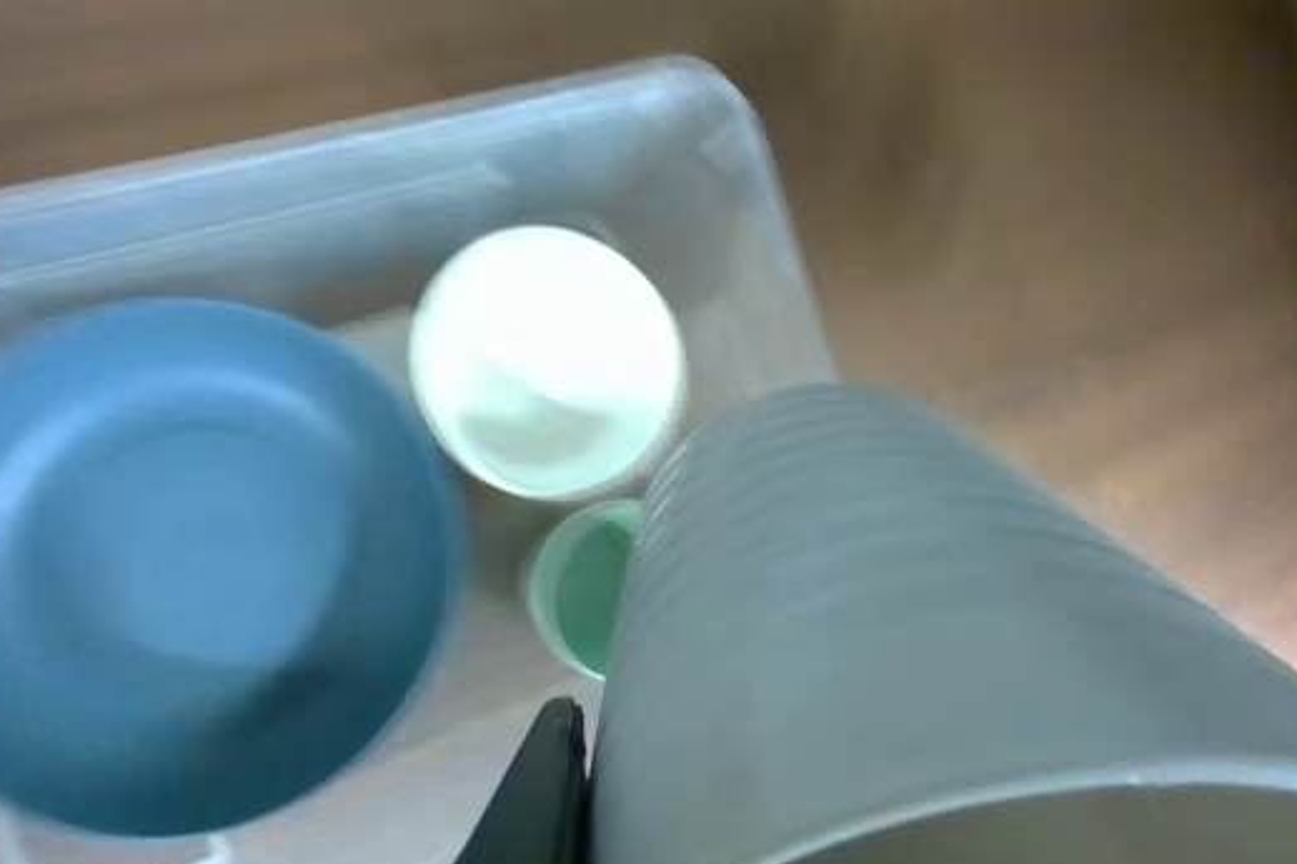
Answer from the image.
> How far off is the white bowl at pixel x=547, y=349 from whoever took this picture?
approx. 40.9 centimetres
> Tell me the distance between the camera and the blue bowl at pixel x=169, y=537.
approx. 34.8 centimetres
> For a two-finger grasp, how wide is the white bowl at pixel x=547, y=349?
approx. 12.4 centimetres
